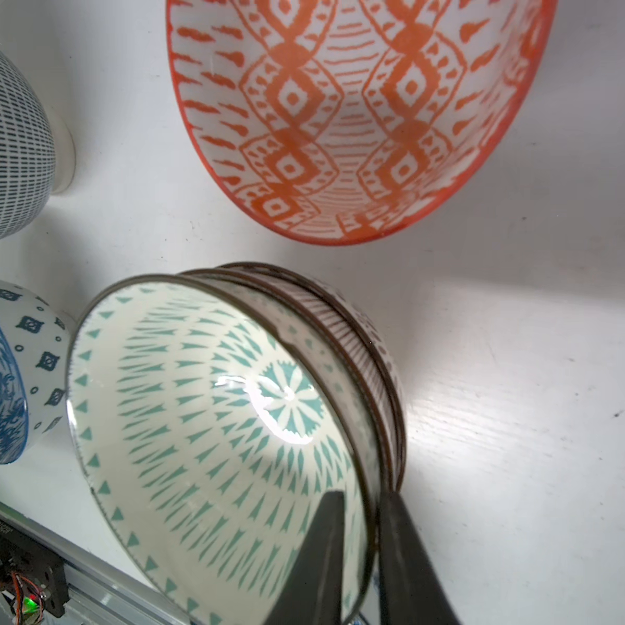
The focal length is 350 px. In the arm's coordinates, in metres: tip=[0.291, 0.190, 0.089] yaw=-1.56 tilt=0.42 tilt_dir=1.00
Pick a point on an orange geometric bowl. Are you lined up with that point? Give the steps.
Orange geometric bowl: at (348, 105)
Going straight down, the gripper lands at: (413, 383)
Offset right in the image ≈ -0.031 m
Offset up in the image ≈ 0.114 m
Image right, in the arm's axes = (cos(yaw), sin(yaw)) = (cos(-1.56), sin(-1.56)) = (0.011, -1.000)
Image up, in the arm's axes = (-sin(yaw), cos(yaw)) = (1.000, 0.011)
Move = offset right × image right + offset up × image up = -0.031 × (0.011, -1.000) + 0.114 × (1.000, 0.011) = (0.114, 0.032) m
New position = tip + move = (0.291, 0.190) + (0.114, 0.032) = (0.405, 0.222) m
Length of the move = √(0.114² + 0.032²) = 0.118 m
Lined up (within 0.02 m)? 0.118 ≥ 0.02, so no
